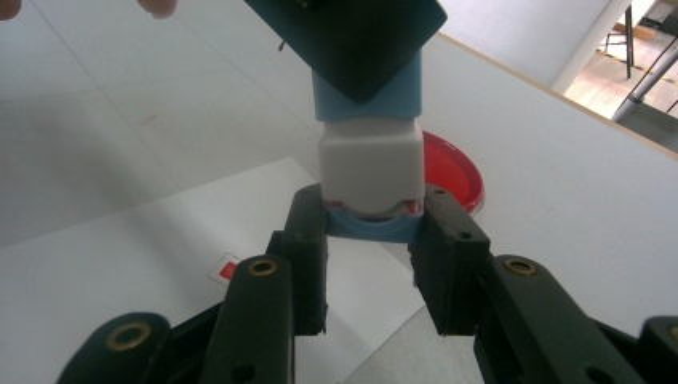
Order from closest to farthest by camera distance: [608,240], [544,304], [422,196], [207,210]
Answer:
[544,304] < [422,196] < [207,210] < [608,240]

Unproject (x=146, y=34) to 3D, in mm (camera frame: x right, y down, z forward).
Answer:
(-146, -120, 263)

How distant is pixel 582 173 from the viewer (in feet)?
0.873

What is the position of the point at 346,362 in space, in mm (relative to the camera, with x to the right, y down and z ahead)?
(3, 60, 123)

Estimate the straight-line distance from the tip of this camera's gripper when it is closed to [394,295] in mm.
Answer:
53

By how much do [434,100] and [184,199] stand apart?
8.82 inches

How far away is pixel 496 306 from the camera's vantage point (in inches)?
2.50

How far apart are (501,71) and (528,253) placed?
28.8 cm

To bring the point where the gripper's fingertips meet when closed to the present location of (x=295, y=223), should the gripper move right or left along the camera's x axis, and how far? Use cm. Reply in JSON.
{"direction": "left", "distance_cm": 1.9}

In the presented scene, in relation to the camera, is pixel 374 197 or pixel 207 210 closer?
pixel 374 197

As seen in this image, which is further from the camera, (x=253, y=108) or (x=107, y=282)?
(x=253, y=108)

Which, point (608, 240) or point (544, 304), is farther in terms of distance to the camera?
point (608, 240)

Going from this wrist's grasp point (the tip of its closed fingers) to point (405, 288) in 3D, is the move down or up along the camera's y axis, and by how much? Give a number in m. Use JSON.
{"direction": "down", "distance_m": 0.036}

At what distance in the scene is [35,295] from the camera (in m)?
0.115

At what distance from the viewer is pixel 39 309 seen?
11.2cm

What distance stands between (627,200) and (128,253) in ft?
1.039

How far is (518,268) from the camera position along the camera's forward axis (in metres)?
0.067

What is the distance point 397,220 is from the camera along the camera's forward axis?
85 mm

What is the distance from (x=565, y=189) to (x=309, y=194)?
0.735 ft

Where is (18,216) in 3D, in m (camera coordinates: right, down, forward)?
(-0.124, 0.010, 0.134)

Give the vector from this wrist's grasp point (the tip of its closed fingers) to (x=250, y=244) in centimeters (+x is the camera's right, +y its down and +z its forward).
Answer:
(-4.7, 1.6, 3.7)

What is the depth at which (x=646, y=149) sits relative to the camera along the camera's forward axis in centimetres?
32.9

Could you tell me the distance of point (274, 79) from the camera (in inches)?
10.21

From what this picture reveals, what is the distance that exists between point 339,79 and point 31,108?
0.633 feet

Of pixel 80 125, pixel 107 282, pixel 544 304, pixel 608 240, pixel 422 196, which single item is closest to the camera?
pixel 544 304

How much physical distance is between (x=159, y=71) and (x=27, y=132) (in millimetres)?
88

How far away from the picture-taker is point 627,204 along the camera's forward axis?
249 mm
